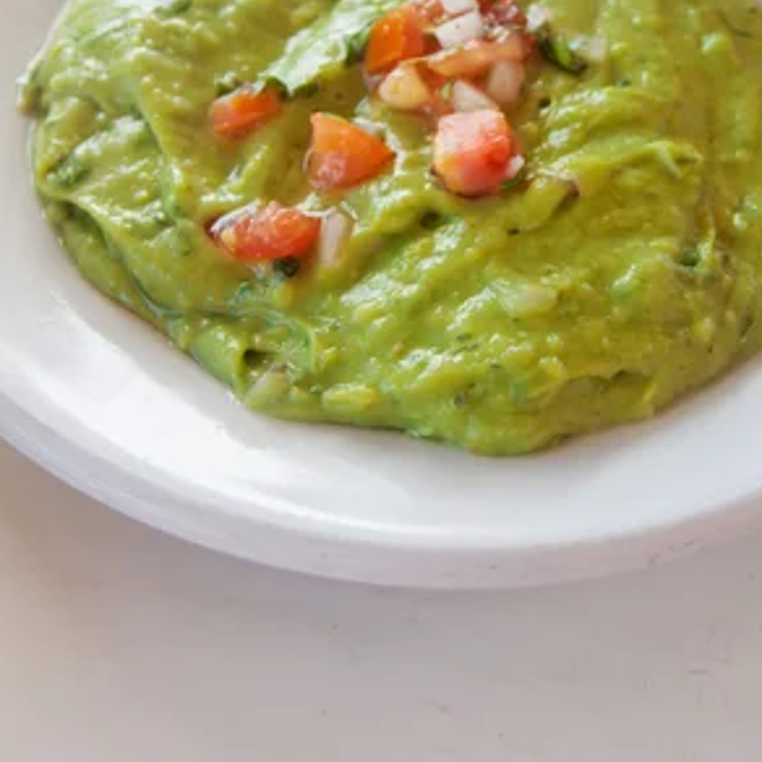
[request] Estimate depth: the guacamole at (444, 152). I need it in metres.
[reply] 0.453 m or so.
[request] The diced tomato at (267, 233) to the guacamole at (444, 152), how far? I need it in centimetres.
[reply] I'd say 3.5 cm.
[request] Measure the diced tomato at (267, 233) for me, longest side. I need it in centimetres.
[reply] It's 1.9 cm long.
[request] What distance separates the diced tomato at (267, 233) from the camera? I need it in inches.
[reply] It's roughly 17.6 in from the lens.
